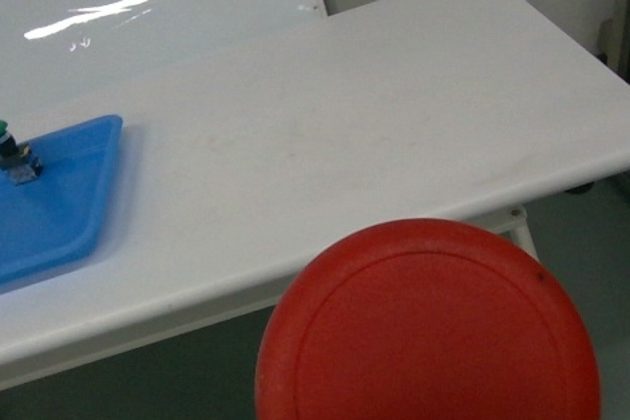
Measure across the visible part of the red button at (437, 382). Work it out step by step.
True size ≈ 4.0 cm
Opposite edges: (256, 382), (599, 382)
Apparent size = 599 - 256 = 343 px
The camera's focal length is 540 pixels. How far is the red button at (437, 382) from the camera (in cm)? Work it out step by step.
Depth = focal length * true size / apparent size = 540 * 4.0 / 343 = 6.3 cm
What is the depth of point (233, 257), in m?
0.49
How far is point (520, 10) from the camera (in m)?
0.70
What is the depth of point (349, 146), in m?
0.57
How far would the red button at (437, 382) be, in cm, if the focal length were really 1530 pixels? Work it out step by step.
Depth = focal length * true size / apparent size = 1530 * 4.0 / 343 = 17.8 cm
